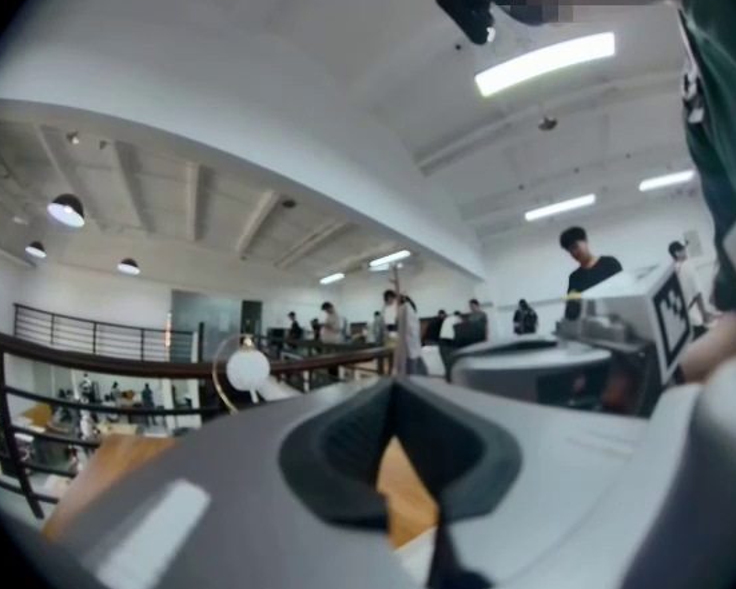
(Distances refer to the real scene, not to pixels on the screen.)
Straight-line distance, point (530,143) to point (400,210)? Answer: 234.3 cm
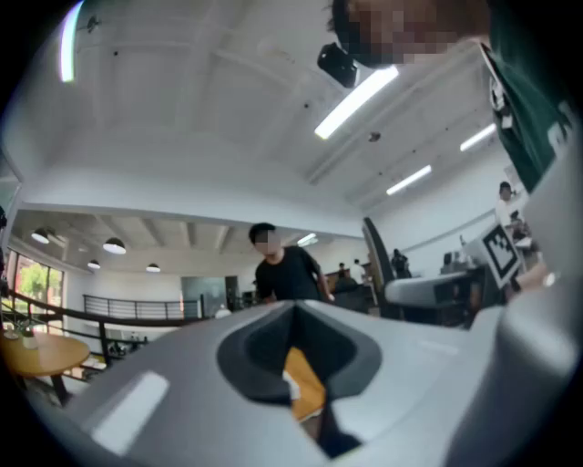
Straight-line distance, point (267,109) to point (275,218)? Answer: 180.3 cm
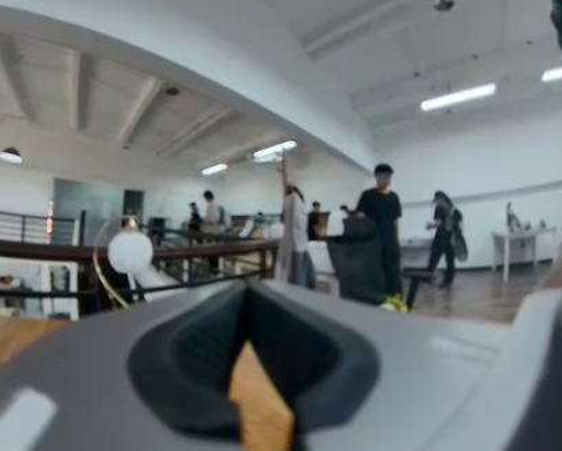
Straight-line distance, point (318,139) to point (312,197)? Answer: 332.9 cm
